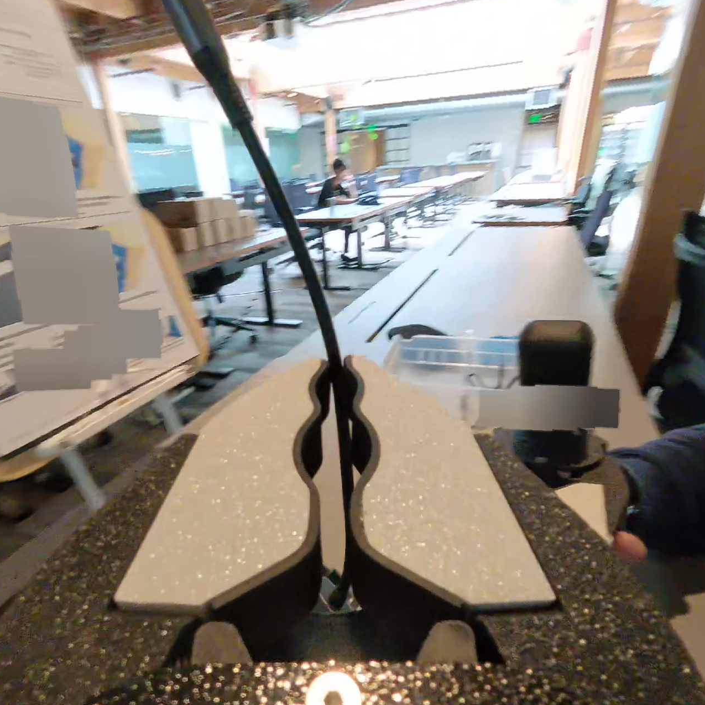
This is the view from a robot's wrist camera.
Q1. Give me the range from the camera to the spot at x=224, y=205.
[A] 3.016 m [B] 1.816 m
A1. A

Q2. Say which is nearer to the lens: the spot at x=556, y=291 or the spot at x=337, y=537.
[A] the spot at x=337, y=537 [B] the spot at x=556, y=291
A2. A

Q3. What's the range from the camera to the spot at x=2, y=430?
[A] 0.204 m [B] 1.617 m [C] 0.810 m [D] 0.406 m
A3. D

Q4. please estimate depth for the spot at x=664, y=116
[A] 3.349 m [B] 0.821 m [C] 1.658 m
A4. C

